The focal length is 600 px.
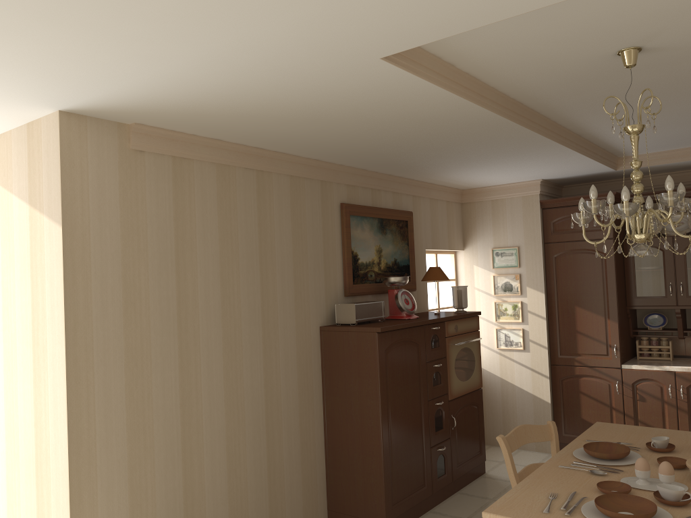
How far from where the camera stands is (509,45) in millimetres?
2472

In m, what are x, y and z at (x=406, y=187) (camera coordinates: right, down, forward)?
(0.52, -0.61, 5.12)

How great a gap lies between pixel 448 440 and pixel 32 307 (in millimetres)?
3014

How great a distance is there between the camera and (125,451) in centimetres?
292

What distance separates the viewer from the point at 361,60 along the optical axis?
2.29 m

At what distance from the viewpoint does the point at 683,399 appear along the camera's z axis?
4826 millimetres

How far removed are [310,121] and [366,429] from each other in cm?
201

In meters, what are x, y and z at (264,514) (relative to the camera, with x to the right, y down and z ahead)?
(-0.49, 1.55, 3.62)

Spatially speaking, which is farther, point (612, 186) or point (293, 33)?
point (612, 186)

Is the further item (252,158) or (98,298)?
(252,158)

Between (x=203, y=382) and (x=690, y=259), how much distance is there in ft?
13.6

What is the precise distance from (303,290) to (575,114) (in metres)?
2.03

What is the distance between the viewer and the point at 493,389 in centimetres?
577

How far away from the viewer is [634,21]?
2287mm

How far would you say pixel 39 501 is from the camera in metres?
2.86

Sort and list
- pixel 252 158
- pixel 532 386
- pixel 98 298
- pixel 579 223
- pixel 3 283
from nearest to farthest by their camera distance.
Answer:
pixel 579 223 → pixel 98 298 → pixel 3 283 → pixel 252 158 → pixel 532 386

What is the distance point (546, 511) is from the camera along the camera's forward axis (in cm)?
220

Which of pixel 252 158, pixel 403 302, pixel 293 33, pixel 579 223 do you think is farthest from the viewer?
pixel 403 302

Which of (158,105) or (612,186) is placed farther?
(612,186)

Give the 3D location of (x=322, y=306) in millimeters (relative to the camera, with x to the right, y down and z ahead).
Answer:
(-158, 332, 4172)

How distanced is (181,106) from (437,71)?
1.18 metres

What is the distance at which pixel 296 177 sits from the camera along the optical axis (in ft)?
13.2

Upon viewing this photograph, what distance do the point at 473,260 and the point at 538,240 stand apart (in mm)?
678
